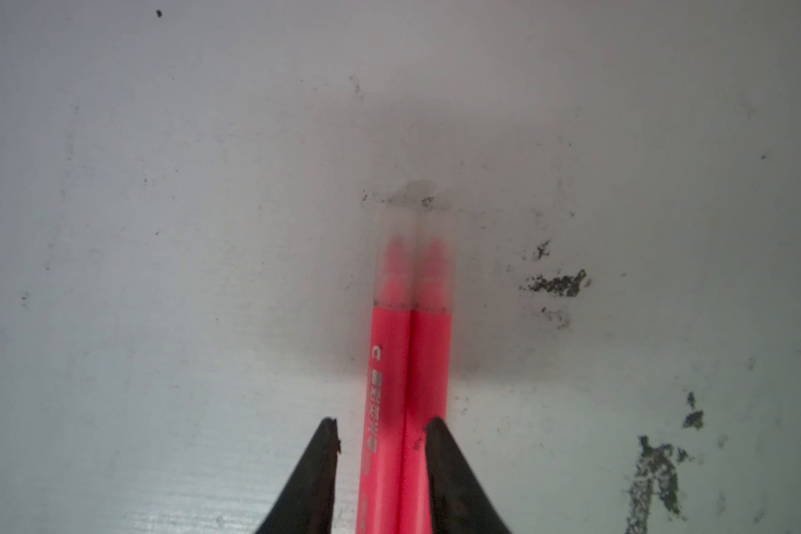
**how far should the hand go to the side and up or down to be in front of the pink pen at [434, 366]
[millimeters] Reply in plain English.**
You'd go 20 mm right and 3 mm up.

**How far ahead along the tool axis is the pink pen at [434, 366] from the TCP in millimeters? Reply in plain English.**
23 mm in the pointing direction.

